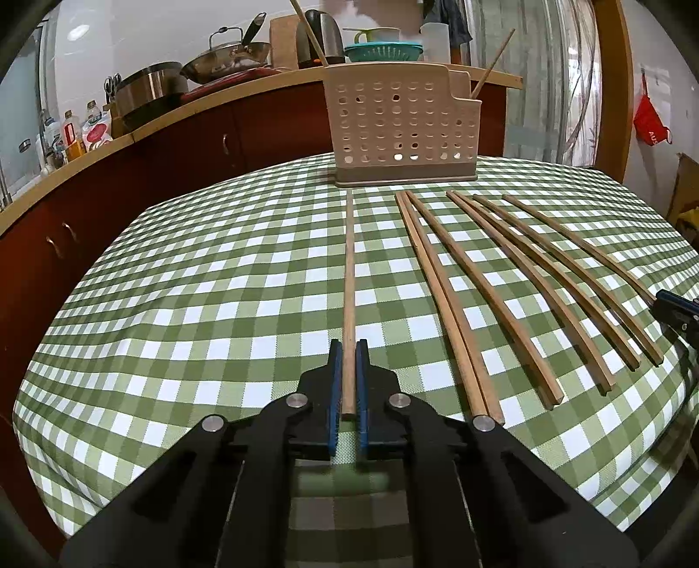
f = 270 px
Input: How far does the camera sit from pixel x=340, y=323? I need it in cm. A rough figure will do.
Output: About 15 centimeters.
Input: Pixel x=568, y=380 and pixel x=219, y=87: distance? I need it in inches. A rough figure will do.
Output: About 36 inches.
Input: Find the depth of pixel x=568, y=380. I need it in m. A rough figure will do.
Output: About 0.10 meters.
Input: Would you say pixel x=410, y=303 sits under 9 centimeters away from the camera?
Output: No.
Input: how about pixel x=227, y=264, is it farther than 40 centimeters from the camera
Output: No.
